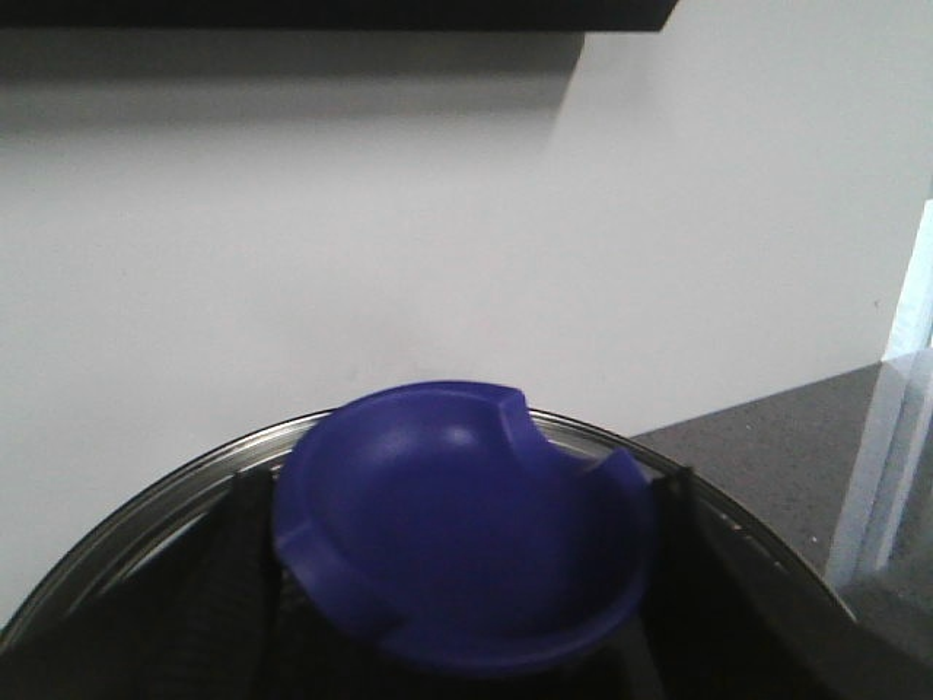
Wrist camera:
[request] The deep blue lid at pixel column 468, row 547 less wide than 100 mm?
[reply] Yep
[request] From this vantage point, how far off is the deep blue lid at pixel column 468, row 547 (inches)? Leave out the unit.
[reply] 4.5
